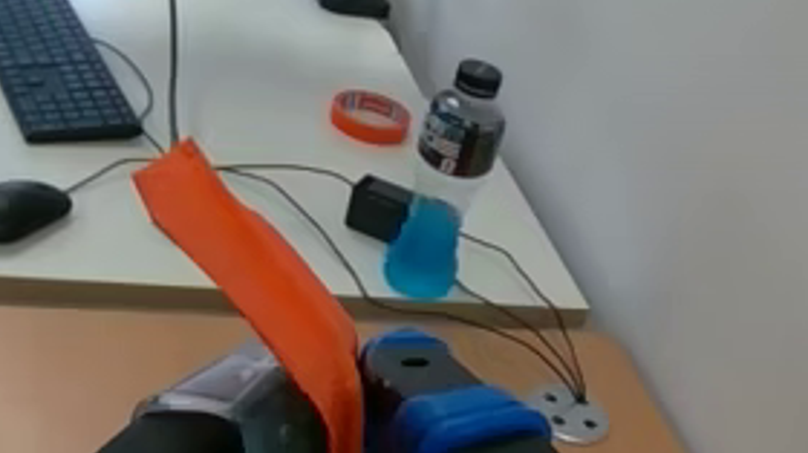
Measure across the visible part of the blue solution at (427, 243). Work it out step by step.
Real span: about 9.4 cm
Edges: (413, 299), (438, 201)
Apparent span = sqrt((438 - 413)^2 + (299 - 201)^2) = 101 px
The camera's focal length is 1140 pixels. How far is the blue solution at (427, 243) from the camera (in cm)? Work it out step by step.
Depth = focal length * real span / apparent span = 1140 * 9.4 / 101 = 106.1 cm
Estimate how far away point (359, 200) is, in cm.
108.4
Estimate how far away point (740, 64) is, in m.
0.939
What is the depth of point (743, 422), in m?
0.931
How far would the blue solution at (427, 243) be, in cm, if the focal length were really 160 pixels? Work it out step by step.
Depth = focal length * real span / apparent span = 160 * 9.4 / 101 = 14.9 cm
